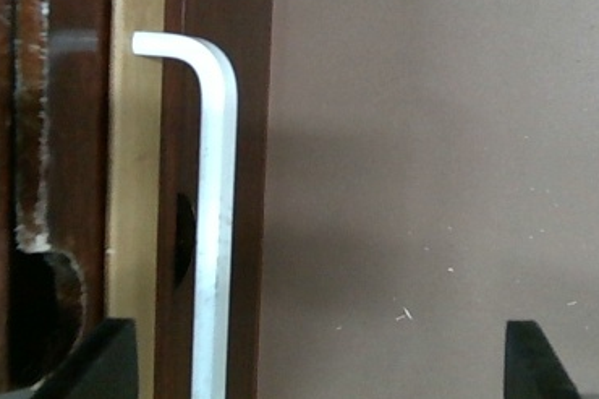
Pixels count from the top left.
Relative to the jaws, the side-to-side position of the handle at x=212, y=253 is 4 cm to the left.
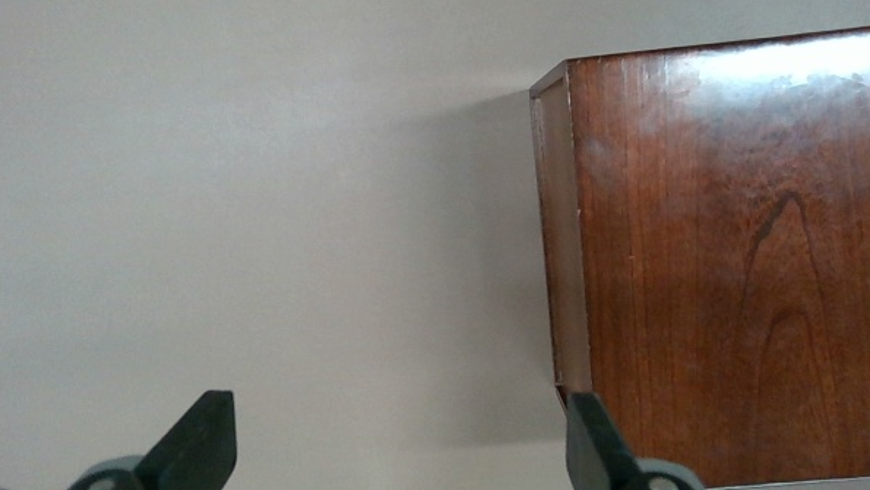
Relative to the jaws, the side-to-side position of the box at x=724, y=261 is 23 cm to the right.
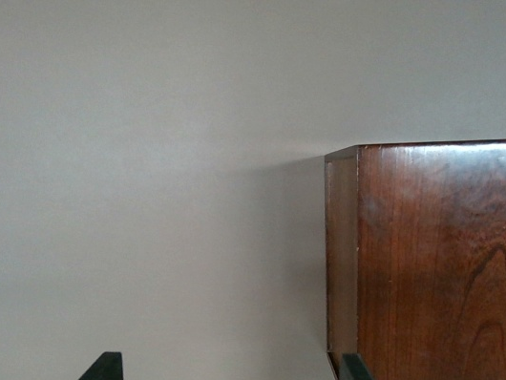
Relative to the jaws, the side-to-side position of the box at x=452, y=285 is 23 cm to the right.
